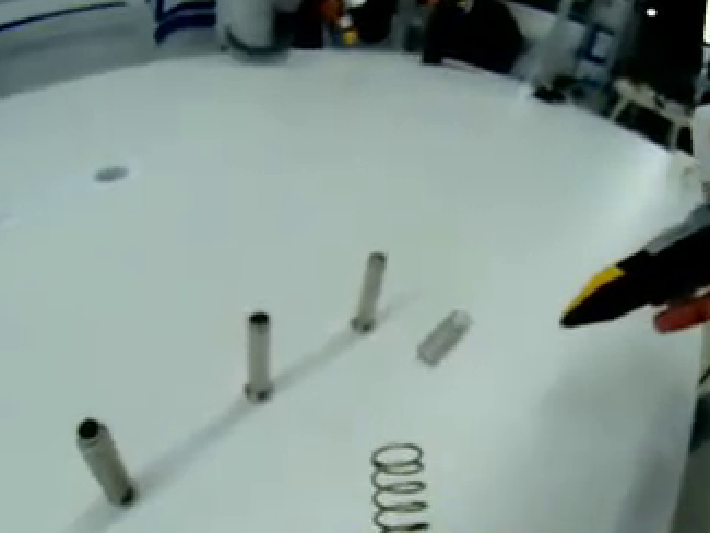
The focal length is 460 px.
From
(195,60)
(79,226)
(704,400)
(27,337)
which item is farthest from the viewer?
(195,60)

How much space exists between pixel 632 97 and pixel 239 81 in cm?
535.2

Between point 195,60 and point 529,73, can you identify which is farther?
point 529,73

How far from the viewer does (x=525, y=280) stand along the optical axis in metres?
0.409

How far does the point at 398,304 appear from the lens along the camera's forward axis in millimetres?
347

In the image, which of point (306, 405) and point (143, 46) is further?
point (143, 46)

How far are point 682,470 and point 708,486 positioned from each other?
0.119 ft

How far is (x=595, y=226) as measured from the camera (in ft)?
1.838

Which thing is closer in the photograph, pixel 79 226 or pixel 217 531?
pixel 217 531

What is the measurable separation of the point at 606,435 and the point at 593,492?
53 millimetres

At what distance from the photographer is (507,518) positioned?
0.209m

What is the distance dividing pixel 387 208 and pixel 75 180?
345 millimetres

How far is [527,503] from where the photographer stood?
21.7 centimetres

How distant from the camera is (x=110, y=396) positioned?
0.772 feet

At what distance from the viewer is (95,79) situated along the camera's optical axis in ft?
2.681

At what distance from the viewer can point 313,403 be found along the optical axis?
0.258 m

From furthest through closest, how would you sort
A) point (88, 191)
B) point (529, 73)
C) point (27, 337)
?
point (529, 73), point (88, 191), point (27, 337)

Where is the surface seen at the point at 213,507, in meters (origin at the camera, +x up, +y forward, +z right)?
(-0.113, 0.194, -0.071)

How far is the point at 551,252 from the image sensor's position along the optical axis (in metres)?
0.466

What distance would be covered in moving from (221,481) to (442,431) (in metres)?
0.129

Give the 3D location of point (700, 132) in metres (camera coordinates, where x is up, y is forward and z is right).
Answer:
(0.083, 0.198, 0.188)

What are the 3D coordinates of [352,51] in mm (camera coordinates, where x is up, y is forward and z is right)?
(721, 1432, -19)

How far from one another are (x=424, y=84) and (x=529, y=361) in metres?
0.972
